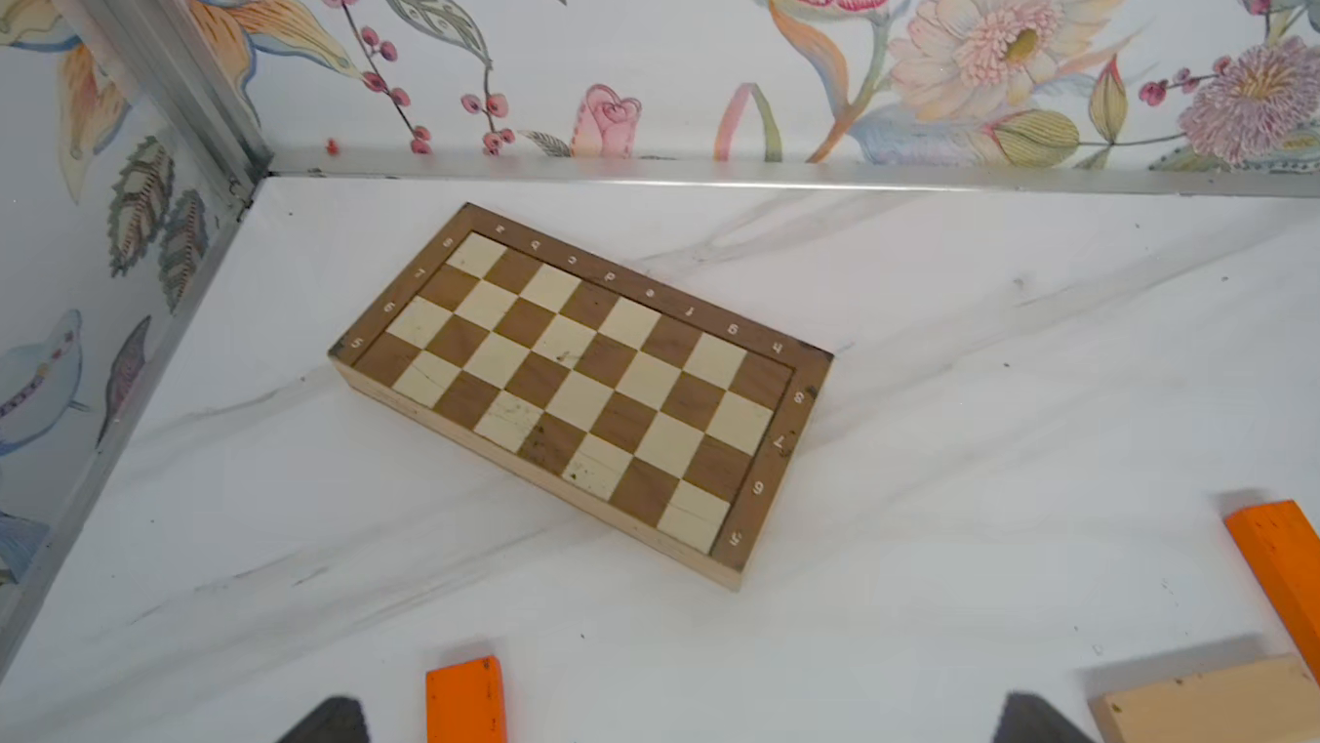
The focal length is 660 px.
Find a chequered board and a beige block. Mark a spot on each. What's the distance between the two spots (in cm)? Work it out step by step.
Chequered board: at (618, 389), depth ≈ 33.2 cm
Beige block: at (1190, 722), depth ≈ 26.5 cm
Offset in the image plane ≈ 26.8 cm
Depth offset = 33.2 − 26.5 = 6.7 cm
Straight-line distance = √(offset in the image plane² + depth offset²) = √(26.8² + 6.7²) = 27.6 cm
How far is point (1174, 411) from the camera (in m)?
0.36
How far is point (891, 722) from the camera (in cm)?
27.9
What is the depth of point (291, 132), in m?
0.49
